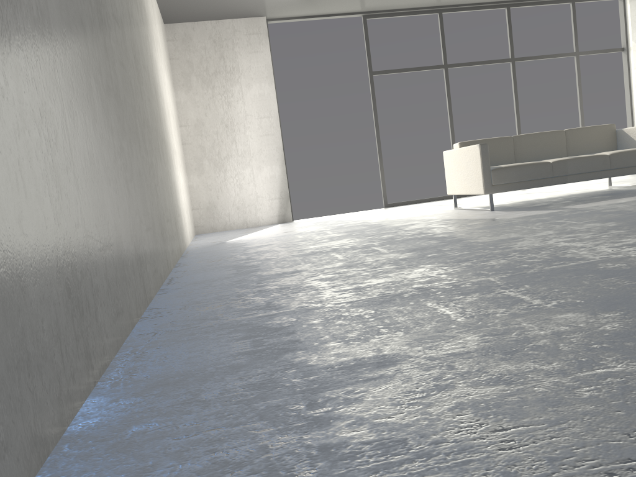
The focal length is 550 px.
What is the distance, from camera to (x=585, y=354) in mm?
1154

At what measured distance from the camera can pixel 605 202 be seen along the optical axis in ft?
14.0

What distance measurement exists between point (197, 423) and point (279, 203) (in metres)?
5.84

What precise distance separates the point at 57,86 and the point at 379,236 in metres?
2.75

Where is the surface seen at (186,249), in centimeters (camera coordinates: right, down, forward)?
(-117, 10, 487)

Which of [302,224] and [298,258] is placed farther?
[302,224]

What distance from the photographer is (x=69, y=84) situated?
1527 millimetres

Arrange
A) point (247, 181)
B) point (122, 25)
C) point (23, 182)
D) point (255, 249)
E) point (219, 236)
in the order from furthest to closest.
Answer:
point (247, 181), point (219, 236), point (255, 249), point (122, 25), point (23, 182)

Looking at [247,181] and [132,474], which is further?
[247,181]

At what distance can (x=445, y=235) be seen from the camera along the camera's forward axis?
11.5 feet

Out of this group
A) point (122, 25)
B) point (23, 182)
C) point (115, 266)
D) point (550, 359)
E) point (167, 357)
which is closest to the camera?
point (23, 182)

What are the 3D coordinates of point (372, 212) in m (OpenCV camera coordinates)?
(0.66, -0.31, 6.65)

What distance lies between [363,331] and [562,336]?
1.68ft

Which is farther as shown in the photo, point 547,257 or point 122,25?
point 122,25

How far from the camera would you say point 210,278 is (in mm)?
2923

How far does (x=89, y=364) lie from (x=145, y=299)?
38.9 inches

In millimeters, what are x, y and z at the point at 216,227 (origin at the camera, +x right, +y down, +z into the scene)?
(-1241, -133, 6729)

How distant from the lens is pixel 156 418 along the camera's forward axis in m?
1.10

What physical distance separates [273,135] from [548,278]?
523 centimetres

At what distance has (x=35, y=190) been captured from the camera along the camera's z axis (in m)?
1.12

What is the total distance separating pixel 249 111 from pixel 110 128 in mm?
4763

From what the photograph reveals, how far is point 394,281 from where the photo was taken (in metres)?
2.20

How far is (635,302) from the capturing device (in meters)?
1.48
